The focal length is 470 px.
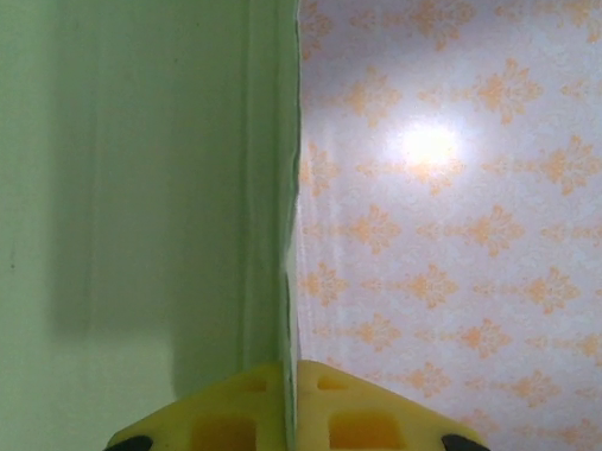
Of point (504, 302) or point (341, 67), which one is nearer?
point (341, 67)

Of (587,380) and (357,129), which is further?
(587,380)

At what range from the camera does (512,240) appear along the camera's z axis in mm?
486

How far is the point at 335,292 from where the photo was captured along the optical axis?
55.7cm

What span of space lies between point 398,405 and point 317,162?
0.421 metres

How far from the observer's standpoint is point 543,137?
1.417 ft

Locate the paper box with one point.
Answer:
(87, 165)

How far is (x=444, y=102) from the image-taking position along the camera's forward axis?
1.423 ft

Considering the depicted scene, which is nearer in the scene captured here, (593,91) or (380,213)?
(593,91)

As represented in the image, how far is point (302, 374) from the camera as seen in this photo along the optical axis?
0.274 feet

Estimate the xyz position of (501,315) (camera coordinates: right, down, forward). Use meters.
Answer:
(0.227, 0.101, 0.530)

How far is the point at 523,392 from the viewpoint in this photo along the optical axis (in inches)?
22.60

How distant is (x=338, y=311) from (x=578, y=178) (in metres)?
0.294

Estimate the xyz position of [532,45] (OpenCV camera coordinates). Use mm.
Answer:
(201, -156, 398)

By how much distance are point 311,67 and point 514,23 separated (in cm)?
18.1

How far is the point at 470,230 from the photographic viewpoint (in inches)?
19.28

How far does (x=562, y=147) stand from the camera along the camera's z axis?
0.433 m

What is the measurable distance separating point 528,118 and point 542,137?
2.3 centimetres
